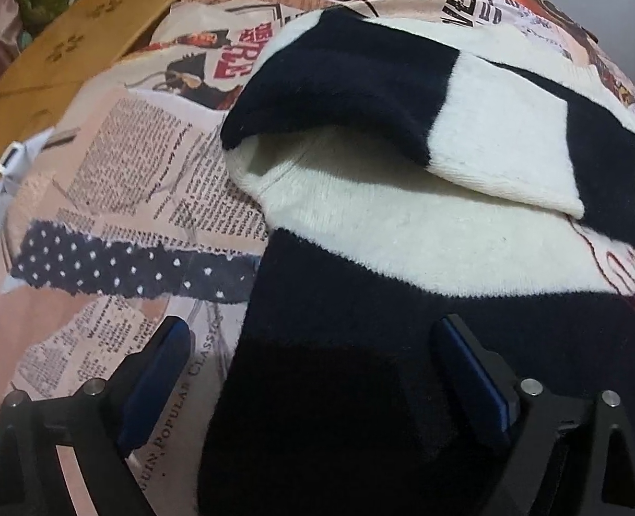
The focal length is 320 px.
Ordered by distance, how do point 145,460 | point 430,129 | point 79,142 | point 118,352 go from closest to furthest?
point 145,460 < point 118,352 < point 430,129 < point 79,142

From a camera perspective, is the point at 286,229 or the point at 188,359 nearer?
the point at 188,359

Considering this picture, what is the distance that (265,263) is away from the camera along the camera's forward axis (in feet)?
0.412

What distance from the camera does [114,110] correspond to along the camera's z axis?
0.172 meters

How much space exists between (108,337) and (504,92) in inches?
10.37

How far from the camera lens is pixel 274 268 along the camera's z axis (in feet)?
0.407

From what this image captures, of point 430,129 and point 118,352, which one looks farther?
point 430,129

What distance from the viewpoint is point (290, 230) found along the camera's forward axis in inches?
5.28

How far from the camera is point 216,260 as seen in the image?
0.462 feet

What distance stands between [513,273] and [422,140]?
70 millimetres

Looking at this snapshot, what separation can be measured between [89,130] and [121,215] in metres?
0.082

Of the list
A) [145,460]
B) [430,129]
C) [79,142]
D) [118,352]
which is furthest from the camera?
[79,142]

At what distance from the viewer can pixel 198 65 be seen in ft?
0.657

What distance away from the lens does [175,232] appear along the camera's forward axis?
14.8 cm

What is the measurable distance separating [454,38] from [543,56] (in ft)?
0.299

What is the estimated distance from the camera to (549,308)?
107 millimetres

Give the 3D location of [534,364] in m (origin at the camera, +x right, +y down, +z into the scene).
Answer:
(0.083, 0.043, 0.098)

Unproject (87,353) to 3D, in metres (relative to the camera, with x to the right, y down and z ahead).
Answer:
(-0.104, 0.046, 0.115)

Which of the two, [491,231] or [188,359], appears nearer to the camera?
[188,359]

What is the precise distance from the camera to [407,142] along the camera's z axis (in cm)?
12.9

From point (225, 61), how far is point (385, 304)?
215mm

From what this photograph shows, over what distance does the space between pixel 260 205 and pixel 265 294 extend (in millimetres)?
48

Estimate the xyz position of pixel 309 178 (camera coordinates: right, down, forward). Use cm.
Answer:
(-0.4, -3.6, 14.4)
